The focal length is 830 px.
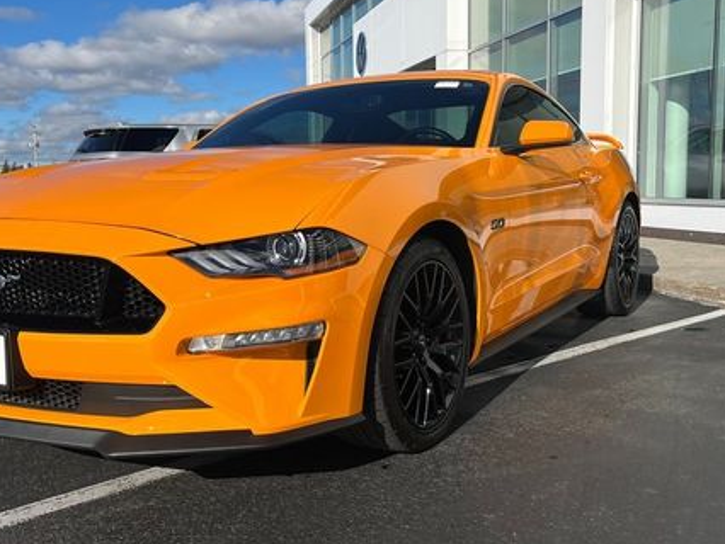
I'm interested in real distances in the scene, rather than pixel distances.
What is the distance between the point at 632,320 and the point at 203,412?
13.9 ft

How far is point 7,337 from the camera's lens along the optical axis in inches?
99.0

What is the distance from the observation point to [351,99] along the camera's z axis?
4433 mm

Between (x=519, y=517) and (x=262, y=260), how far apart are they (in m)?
1.18

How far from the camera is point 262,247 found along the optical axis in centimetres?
255

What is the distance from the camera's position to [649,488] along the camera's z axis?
297 cm

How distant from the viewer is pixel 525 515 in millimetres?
2741

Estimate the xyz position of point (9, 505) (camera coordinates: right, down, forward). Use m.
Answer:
(-1.22, 0.81, 2.81)

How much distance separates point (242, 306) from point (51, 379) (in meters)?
0.65

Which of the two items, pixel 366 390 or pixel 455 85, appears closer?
pixel 366 390

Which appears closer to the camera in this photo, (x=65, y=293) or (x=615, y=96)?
(x=65, y=293)

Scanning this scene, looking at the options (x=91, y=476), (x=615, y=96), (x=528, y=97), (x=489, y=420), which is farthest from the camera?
(x=615, y=96)

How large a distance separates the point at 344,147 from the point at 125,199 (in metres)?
1.30

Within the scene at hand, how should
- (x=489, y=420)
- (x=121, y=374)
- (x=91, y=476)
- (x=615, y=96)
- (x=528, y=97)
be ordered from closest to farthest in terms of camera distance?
(x=121, y=374) → (x=91, y=476) → (x=489, y=420) → (x=528, y=97) → (x=615, y=96)

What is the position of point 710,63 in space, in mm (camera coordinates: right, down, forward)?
(4746, -2848, 11581)

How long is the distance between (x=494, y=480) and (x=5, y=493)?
1752 mm

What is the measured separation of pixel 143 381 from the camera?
2.47 meters

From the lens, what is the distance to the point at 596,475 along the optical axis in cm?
309

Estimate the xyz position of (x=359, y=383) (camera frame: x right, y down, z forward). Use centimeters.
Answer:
(-1, 37, 274)

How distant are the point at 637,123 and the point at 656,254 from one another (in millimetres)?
4312

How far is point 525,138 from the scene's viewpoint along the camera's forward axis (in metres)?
3.93

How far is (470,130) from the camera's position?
397 cm
